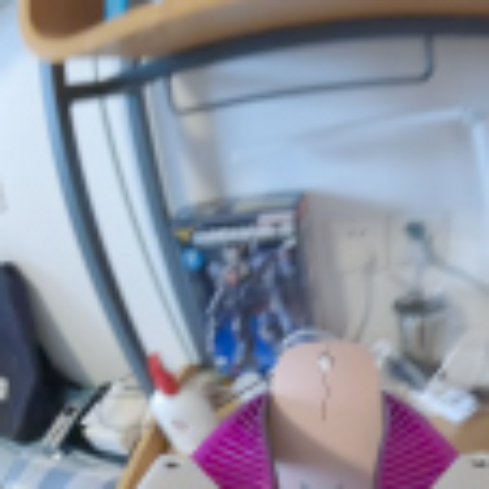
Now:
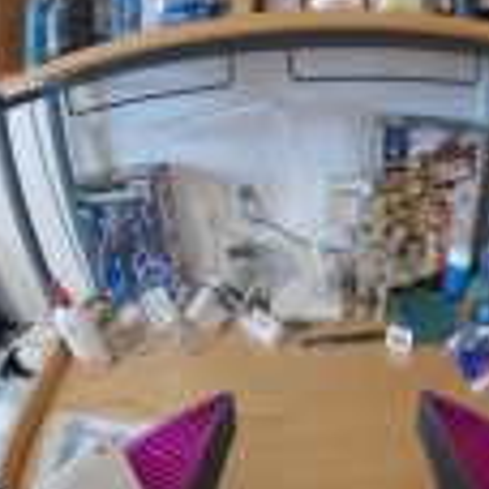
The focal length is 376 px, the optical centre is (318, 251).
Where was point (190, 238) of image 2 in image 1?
[334, 291]
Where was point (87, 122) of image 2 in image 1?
[188, 131]
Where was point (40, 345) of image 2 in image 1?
[120, 426]
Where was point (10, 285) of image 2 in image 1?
[74, 341]
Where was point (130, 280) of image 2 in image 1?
[254, 348]
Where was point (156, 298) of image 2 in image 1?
[292, 370]
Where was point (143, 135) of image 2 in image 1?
[272, 153]
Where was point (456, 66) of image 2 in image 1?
out of view
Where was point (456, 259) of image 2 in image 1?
out of view
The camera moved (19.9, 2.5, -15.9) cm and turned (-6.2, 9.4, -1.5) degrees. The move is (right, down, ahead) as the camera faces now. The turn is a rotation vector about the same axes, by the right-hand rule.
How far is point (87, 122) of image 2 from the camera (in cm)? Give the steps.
Same point in image 1: (188, 131)
Lens distortion: too large to triangulate
Depth by eye ≈ 64.2 cm
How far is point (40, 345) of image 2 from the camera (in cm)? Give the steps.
Same point in image 1: (120, 426)
Lens distortion: too large to triangulate
Depth by eye ≈ 69.1 cm
